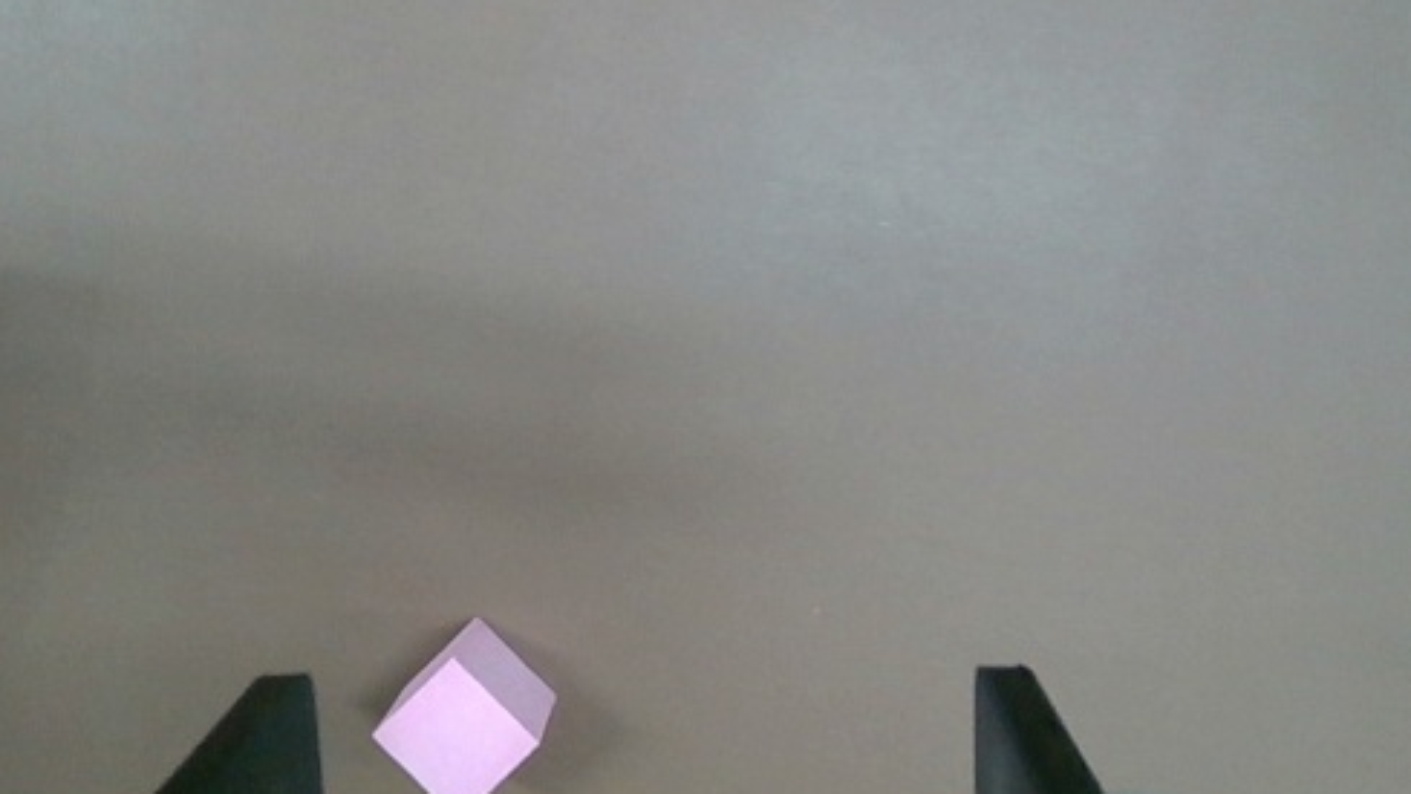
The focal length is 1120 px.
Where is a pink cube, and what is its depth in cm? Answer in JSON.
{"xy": [468, 717], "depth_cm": 56.2}
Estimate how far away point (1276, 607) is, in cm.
60.9
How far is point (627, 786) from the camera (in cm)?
62.0
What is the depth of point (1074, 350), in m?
0.602
